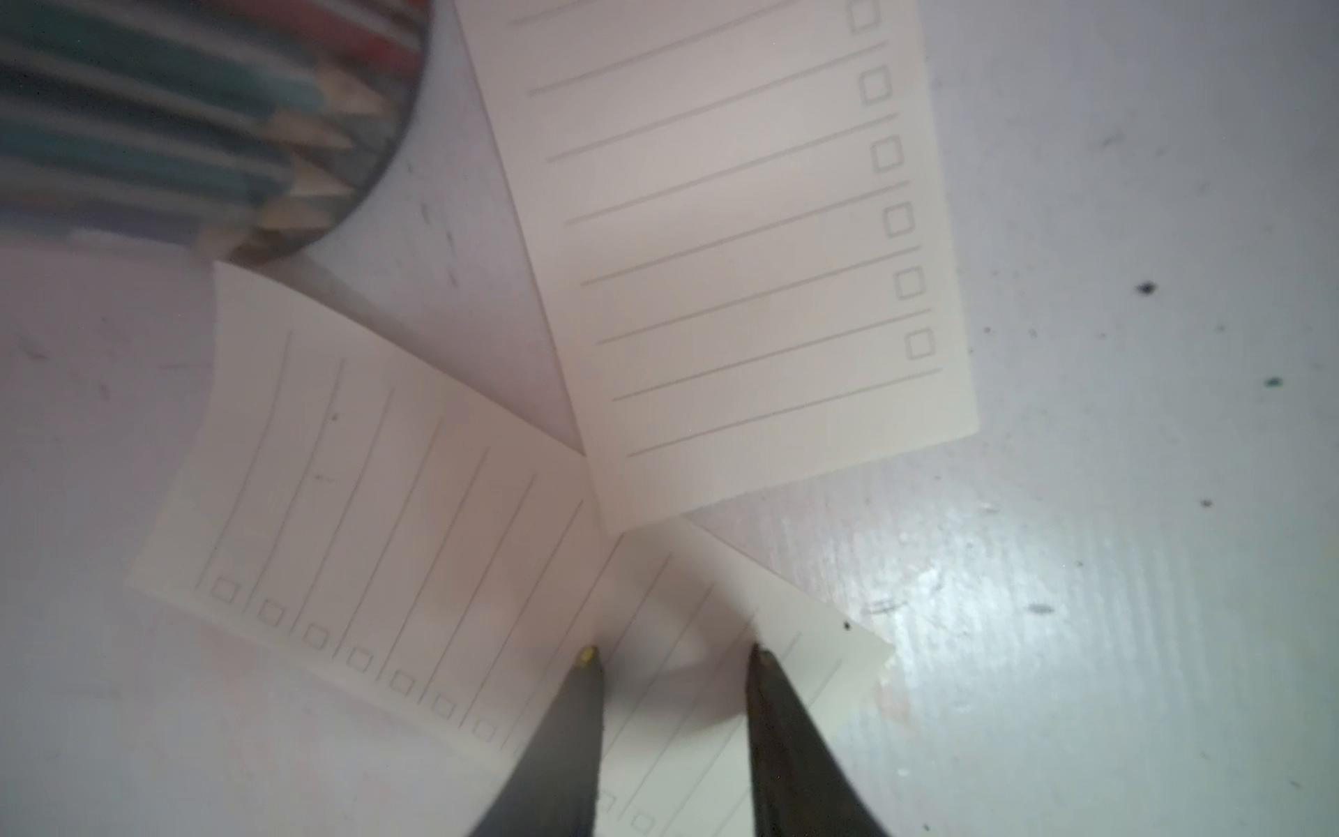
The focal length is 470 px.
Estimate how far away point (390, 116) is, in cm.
7.4
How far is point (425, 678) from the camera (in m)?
0.10
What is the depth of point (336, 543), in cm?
9.4
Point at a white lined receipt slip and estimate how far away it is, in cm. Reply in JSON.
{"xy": [718, 134], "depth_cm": 7.7}
